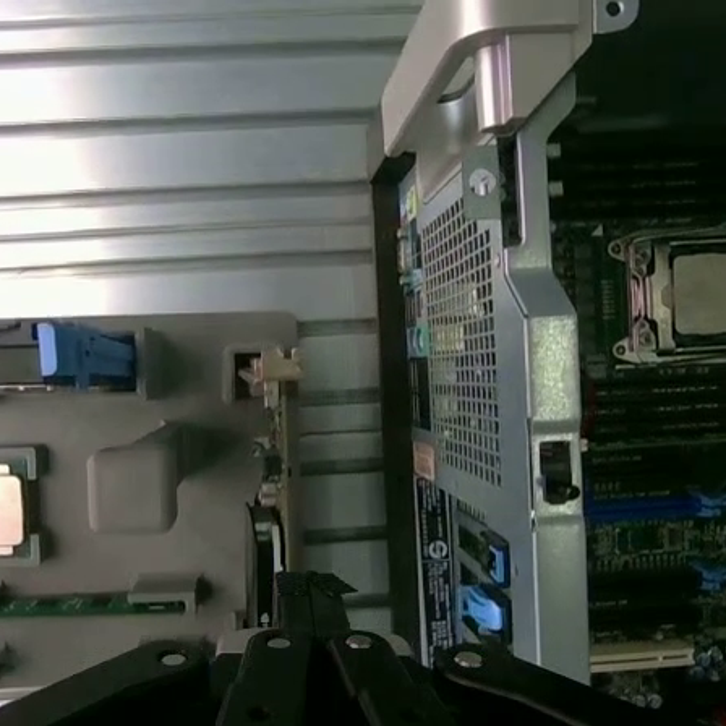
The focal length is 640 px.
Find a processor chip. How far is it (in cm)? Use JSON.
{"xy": [710, 290], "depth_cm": 34.3}
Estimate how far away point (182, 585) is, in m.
0.350
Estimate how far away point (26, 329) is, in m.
0.207
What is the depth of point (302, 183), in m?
0.362
